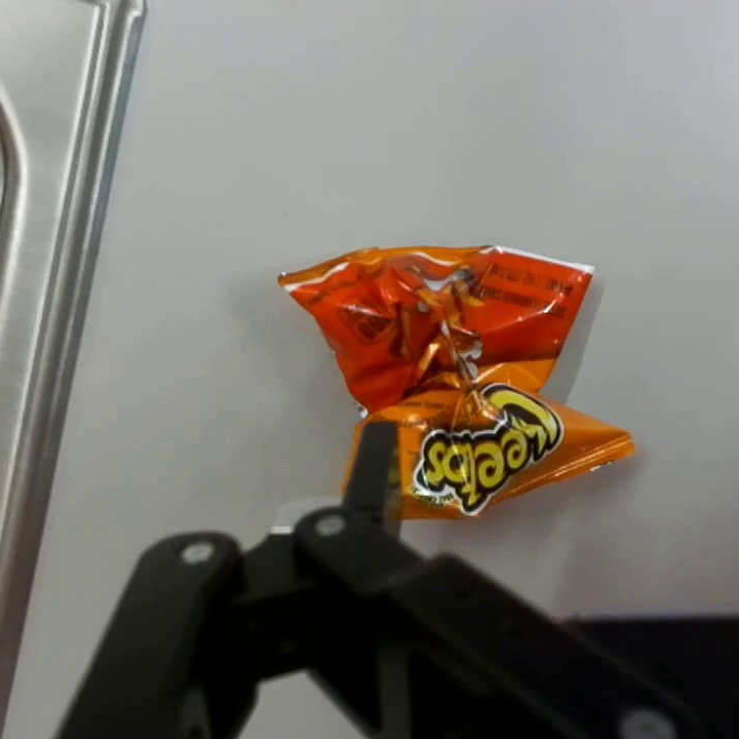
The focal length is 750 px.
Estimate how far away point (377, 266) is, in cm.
28.4
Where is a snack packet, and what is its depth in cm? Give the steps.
Pixel: (441, 319)
Opposite edges: (426, 248), (507, 499)
Size in the image = √((507 − 426)² + (499 − 248)²) = 264 px
Physical size ≈ 10.3 cm
Distance from the camera = focal length × physical size ÷ size in the image = 750 × 10.3 ÷ 264 = 29.3 cm
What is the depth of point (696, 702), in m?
0.08
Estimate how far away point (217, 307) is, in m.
0.30
